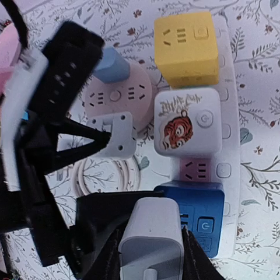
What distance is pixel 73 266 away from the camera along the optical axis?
107 mm

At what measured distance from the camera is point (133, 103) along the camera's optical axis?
0.24 metres

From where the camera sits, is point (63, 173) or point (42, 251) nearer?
point (42, 251)

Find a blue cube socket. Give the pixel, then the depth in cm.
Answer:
(199,218), 14.2 cm

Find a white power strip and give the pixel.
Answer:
(225, 137)

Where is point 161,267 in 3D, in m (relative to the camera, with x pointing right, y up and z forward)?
(0.009, -0.054, 0.072)

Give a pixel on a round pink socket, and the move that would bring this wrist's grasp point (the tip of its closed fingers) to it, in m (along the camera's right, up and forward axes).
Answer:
(116, 96), offset (-0.036, 0.108, 0.159)

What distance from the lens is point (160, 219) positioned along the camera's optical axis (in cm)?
8.6

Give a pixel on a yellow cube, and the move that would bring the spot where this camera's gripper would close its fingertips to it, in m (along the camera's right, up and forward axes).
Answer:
(186,49), offset (0.035, 0.133, 0.069)

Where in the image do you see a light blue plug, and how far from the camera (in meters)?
(112,64), 0.212 meters

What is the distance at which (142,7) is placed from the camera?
0.29m

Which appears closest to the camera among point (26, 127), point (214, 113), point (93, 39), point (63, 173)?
point (93, 39)

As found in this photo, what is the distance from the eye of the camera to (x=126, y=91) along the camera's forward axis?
0.25 metres

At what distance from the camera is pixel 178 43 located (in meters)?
0.17

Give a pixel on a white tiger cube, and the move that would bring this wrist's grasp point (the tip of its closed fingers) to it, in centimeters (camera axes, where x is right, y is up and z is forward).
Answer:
(188,121), offset (3.3, 6.7, 6.2)

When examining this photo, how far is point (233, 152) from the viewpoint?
19.4 centimetres

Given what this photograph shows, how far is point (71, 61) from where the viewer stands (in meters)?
0.09

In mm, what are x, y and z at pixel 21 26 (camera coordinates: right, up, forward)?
(-70, 65, 88)

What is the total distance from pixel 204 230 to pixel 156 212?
0.07m

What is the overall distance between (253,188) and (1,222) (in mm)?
248

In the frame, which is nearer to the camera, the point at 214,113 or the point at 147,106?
the point at 214,113

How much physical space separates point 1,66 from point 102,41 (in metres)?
0.52

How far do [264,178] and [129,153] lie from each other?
6.43 inches
